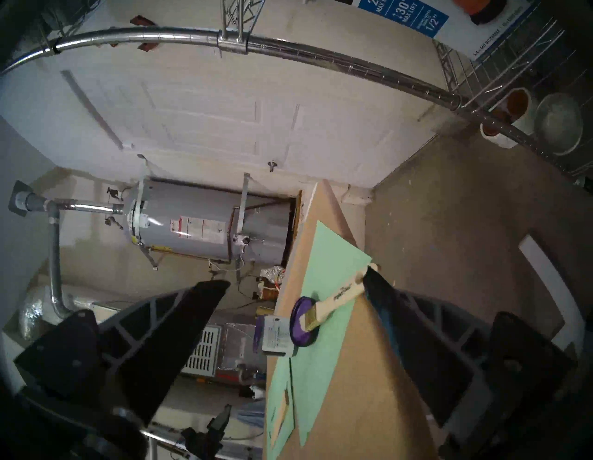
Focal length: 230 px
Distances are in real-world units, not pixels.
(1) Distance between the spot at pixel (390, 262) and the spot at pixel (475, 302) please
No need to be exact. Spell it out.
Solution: Sixty-nine centimetres
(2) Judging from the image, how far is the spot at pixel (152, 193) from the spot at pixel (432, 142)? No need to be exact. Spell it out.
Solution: Two hundred fourteen centimetres
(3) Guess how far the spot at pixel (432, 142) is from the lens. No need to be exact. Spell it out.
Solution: One hundred twenty-two centimetres
